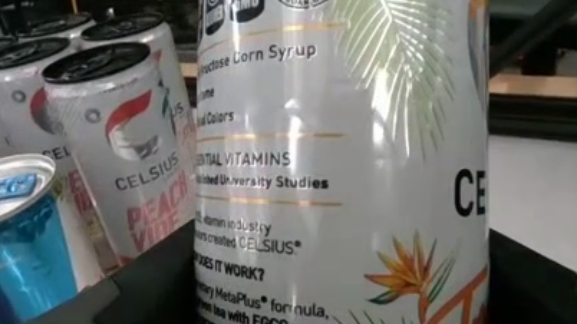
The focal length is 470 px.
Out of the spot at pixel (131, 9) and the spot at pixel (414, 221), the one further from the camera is the spot at pixel (131, 9).
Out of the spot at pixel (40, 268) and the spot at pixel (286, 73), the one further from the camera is the spot at pixel (40, 268).
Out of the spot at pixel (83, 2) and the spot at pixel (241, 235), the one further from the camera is the spot at pixel (83, 2).
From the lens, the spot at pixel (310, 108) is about 2.7 in away.
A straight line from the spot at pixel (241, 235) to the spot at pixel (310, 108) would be 0.9 in long.
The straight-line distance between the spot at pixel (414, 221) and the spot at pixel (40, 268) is 6.0 in.
